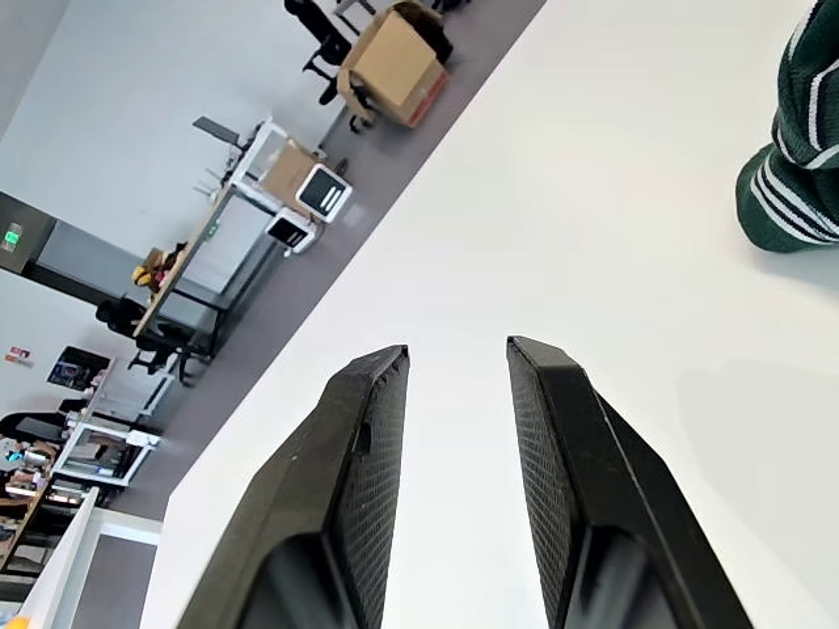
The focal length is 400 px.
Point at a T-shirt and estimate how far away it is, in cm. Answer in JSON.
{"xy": [800, 157], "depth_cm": 14.8}
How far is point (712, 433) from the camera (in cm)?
16.7
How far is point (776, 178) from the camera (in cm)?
16.2
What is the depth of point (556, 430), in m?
0.06
